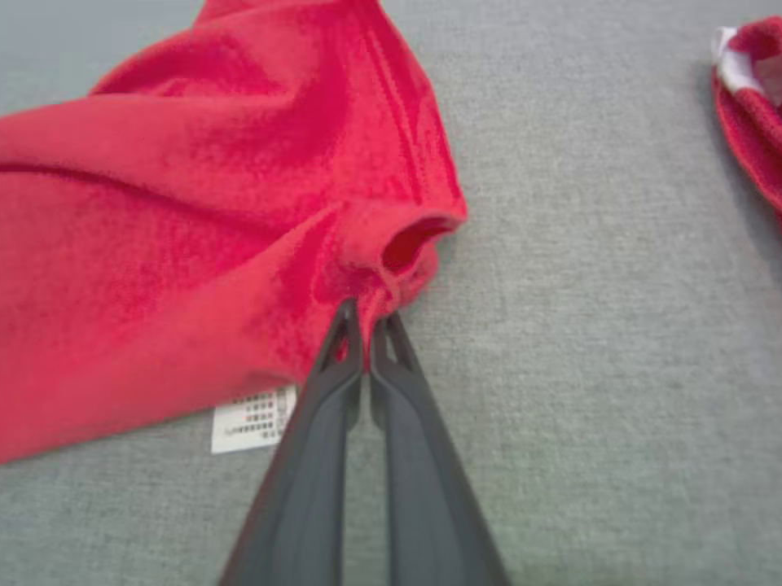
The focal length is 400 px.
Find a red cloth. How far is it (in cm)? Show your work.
Pixel: (95, 268)
Endpoints: (89, 92), (180, 414)
Size in pixels = √((180 - 89)² + (414 - 92)²) = 335 px
True size ≈ 10.3 cm
Depth = focal length × true size / size in pixels = 400 × 10.3 / 335 = 12.3 cm
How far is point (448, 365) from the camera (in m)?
0.117
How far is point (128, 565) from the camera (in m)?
0.105
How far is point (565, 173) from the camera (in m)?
0.143
